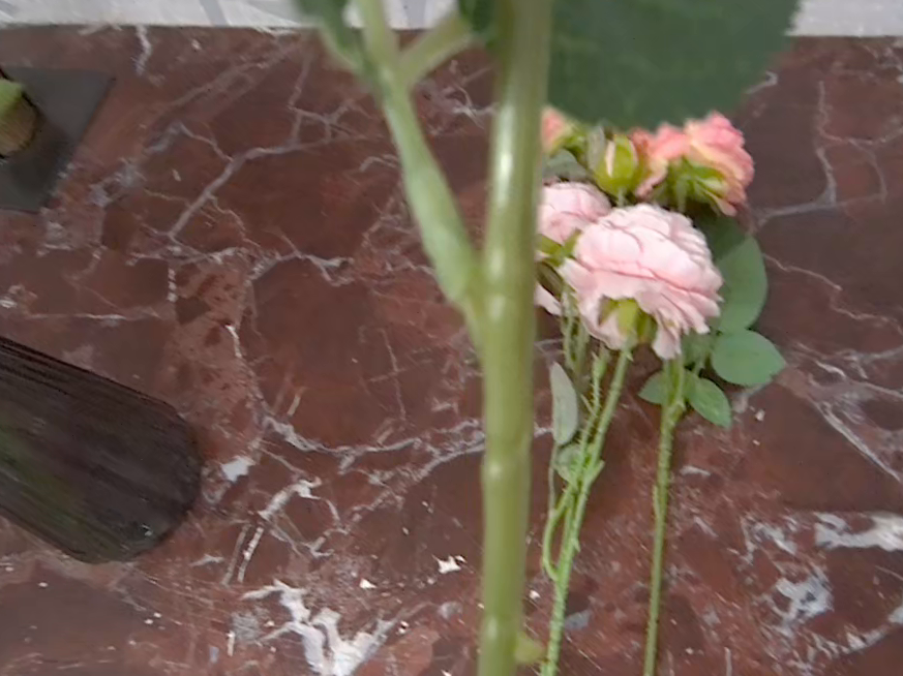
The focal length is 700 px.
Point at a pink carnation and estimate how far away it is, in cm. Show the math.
Position in the image: (641, 255)
Edge pixels: (610, 212), (679, 350)
Apparent size = √((679 − 610)² + (350 − 212)²) = 154 px
Real size ≈ 7.4 cm
Distance = focal length × real size ÷ apparent size = 700 × 7.4 ÷ 154 = 33.6 cm
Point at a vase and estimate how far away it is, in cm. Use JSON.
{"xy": [62, 449], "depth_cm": 36.3}
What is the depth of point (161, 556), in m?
0.444
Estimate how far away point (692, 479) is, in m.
0.395
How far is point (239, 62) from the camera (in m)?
0.614
